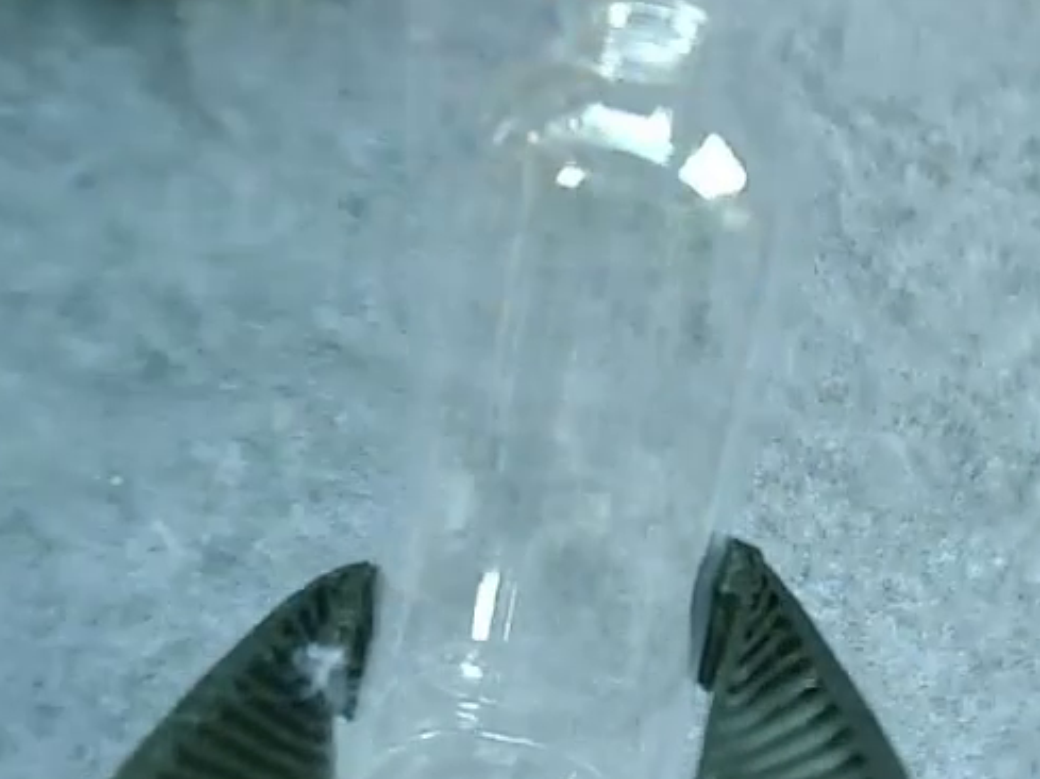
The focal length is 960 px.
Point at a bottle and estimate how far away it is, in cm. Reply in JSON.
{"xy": [592, 275], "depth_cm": 20.9}
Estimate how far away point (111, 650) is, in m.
0.20
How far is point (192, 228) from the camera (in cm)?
19.7
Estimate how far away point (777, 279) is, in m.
0.22
